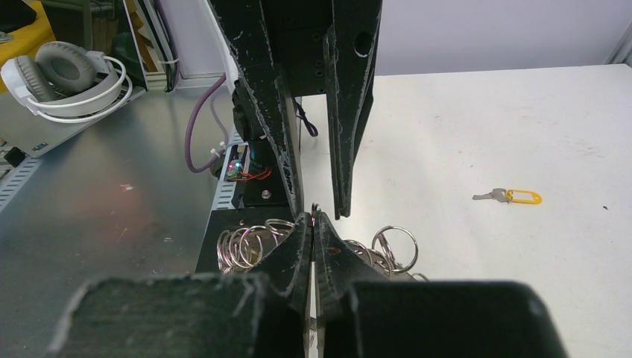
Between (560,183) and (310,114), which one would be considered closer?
(560,183)

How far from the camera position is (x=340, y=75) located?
0.136 meters

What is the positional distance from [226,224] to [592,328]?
1.449 ft

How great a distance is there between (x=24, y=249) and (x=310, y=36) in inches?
20.57

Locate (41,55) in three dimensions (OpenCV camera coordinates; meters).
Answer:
(-0.554, -0.254, 0.642)

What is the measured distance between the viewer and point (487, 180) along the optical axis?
0.482m

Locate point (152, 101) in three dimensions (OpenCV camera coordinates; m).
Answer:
(-0.352, -0.173, 0.685)

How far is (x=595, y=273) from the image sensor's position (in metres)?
0.374

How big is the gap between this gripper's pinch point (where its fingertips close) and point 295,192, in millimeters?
16

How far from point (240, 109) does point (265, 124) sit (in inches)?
11.95

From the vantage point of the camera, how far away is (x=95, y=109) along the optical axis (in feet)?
1.982

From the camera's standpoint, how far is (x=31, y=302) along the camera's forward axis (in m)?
0.390

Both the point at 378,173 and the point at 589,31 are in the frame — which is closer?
the point at 378,173

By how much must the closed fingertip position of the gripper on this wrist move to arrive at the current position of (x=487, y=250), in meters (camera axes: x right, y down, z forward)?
(0.215, 0.068, 0.253)

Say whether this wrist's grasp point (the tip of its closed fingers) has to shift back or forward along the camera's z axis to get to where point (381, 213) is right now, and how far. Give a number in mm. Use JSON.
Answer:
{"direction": "forward", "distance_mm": 300}

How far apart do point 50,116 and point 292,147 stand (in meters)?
0.657

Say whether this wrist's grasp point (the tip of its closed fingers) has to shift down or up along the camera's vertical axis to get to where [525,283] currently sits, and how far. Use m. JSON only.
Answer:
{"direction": "down", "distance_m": 0.100}

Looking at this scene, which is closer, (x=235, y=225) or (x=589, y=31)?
(x=235, y=225)

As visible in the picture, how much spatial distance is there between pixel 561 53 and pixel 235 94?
734mm

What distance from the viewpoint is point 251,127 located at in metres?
0.444

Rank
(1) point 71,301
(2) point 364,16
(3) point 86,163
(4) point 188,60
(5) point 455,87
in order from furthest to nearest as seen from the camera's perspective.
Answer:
(4) point 188,60
(5) point 455,87
(3) point 86,163
(1) point 71,301
(2) point 364,16

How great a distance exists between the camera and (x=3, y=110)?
0.635m

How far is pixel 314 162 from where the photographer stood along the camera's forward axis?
52.9cm

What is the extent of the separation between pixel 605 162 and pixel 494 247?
0.266 metres

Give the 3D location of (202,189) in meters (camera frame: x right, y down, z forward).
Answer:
(-0.179, 0.011, 0.502)

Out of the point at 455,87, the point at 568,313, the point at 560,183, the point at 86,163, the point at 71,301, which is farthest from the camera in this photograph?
the point at 455,87

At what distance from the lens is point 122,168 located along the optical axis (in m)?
0.544
